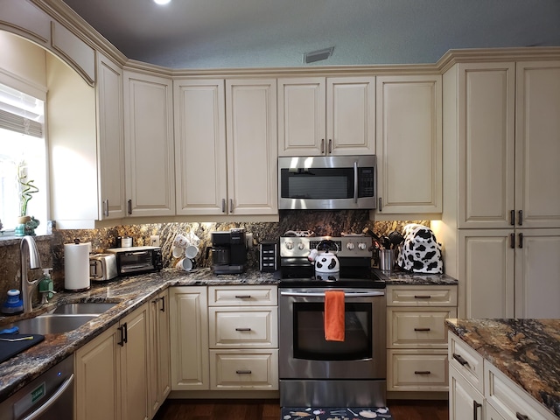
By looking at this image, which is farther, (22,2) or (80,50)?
(80,50)

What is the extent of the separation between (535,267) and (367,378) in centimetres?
139

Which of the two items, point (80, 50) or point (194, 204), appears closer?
point (80, 50)

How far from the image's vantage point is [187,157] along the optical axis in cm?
271

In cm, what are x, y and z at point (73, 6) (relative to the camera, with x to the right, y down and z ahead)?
(-137, -135, 230)

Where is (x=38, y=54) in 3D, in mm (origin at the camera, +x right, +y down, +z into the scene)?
(-1491, -957, 2139)

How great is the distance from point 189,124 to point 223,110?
0.29 meters

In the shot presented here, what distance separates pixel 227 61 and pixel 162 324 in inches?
90.4

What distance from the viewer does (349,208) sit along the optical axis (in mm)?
2670

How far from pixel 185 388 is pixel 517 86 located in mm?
3176

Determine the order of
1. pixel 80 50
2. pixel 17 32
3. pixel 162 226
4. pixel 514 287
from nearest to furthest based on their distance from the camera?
1. pixel 17 32
2. pixel 80 50
3. pixel 514 287
4. pixel 162 226

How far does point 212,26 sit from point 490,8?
6.69ft

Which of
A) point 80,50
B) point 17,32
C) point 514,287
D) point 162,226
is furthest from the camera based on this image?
point 162,226

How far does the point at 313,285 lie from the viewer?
243 centimetres

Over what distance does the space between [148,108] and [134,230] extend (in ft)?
3.41

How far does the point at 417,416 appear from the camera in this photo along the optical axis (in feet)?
7.80

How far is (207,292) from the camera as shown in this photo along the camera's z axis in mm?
2479

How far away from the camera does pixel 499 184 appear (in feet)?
7.91

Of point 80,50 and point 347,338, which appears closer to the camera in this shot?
point 80,50

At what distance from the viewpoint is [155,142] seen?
2631 millimetres

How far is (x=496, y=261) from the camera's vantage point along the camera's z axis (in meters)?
2.41

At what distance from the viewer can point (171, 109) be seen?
2693mm

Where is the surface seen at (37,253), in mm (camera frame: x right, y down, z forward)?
(-1119, 200, 1600)
